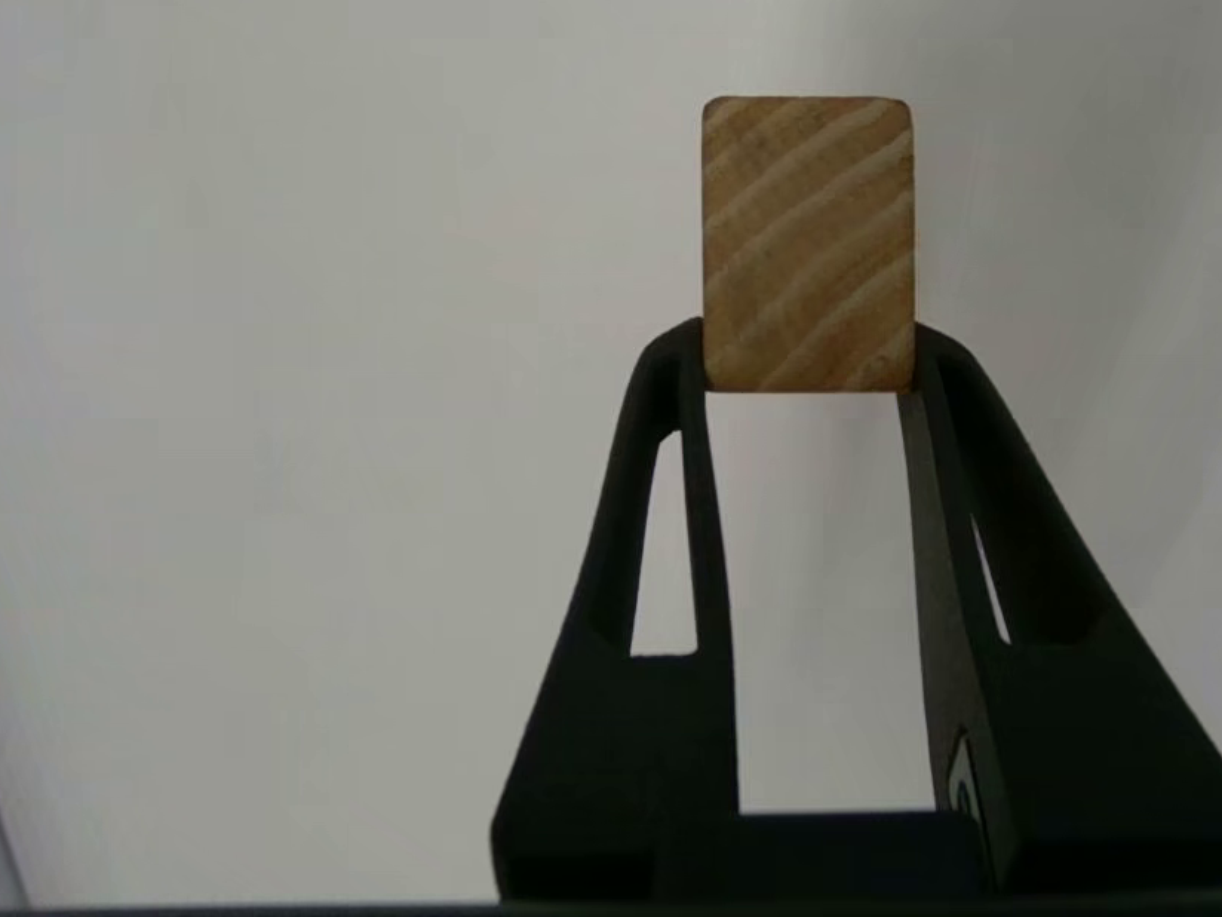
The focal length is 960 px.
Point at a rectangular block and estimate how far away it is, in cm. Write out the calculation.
Position in the image: (804, 155)
Opposite edges: (808, 97), (808, 390)
Apparent size = 390 - 97 = 293 px
Actual size ≈ 3.3 cm
Depth = focal length × actual size / apparent size = 960 × 3.3 / 293 = 10.8 cm
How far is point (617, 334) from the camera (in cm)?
26.5
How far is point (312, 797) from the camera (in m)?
0.388
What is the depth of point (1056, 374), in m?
0.248
